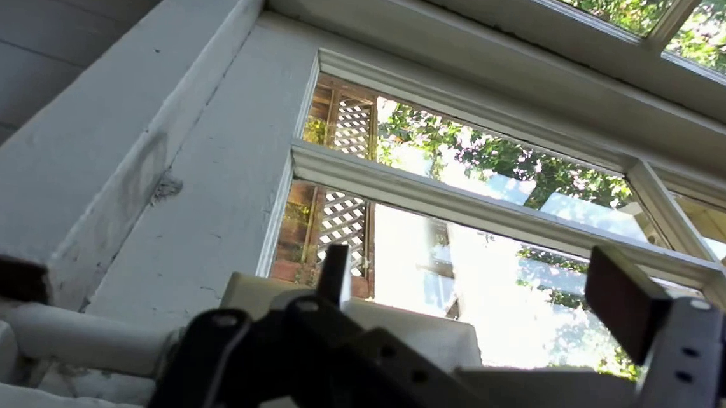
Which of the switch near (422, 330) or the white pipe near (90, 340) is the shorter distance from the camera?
The white pipe is in front.
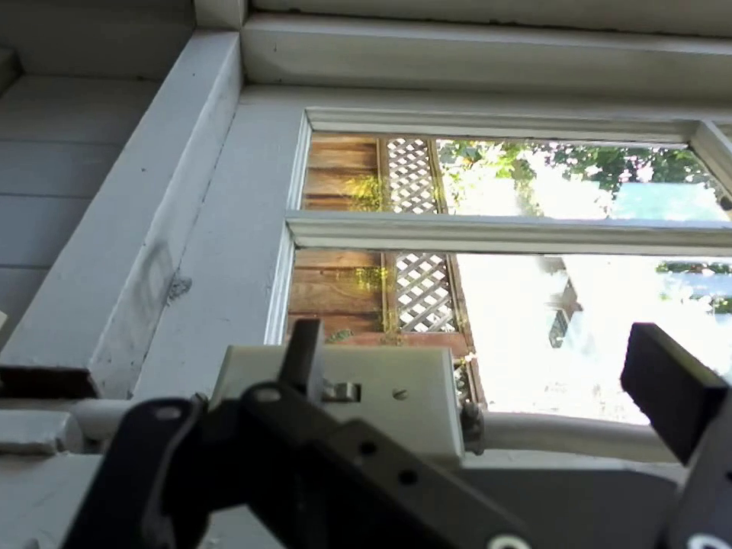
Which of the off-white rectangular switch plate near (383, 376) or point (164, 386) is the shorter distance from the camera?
The off-white rectangular switch plate near (383, 376) is in front.
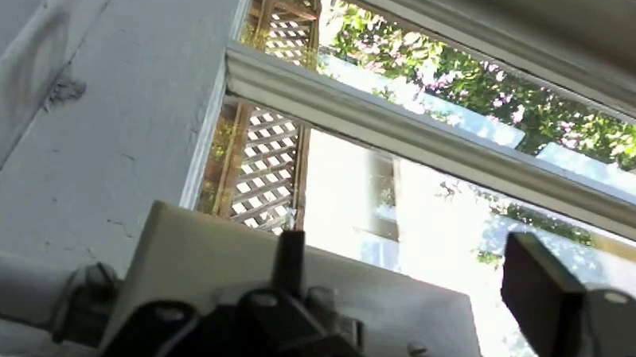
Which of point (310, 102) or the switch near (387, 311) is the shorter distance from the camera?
The switch near (387, 311) is in front.
